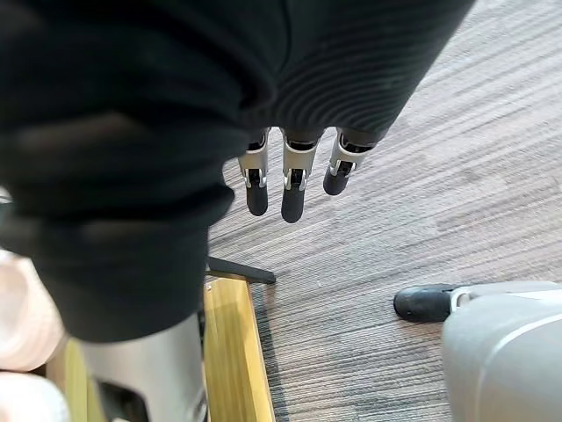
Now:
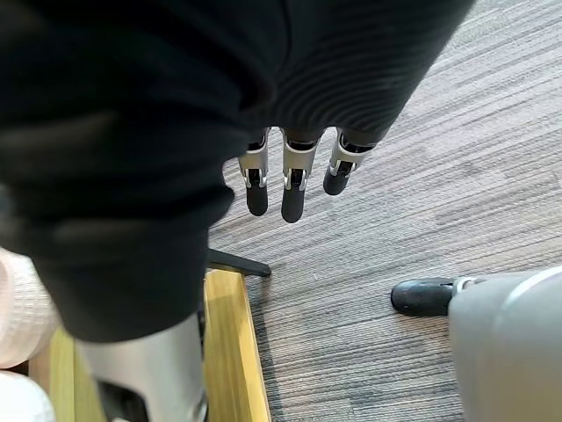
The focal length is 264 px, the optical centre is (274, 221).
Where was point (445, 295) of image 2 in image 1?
[446, 302]
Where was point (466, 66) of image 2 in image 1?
[465, 75]
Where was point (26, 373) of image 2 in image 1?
[44, 374]
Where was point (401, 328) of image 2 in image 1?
[405, 334]
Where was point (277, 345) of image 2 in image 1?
[283, 352]
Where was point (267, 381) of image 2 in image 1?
[272, 388]
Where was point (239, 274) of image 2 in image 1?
[244, 282]
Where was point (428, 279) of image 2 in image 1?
[431, 285]
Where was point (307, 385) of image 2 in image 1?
[313, 392]
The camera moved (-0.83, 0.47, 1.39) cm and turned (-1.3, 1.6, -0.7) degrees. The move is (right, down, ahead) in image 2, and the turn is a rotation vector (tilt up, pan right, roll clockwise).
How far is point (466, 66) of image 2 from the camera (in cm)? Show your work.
In image 1: (465, 75)
Lens distortion: small
Corrected for the turn = (465, 75) rotated by (1.3, -1.6, 0.7) degrees = (458, 72)
Parallax in x = 458 − 466 = -8 px, too small to triangulate
Depth by eye ≈ 52.6 cm
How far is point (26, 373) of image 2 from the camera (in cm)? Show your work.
In image 1: (44, 374)
Lens distortion: too large to triangulate
Depth by eye ≈ 17.3 cm
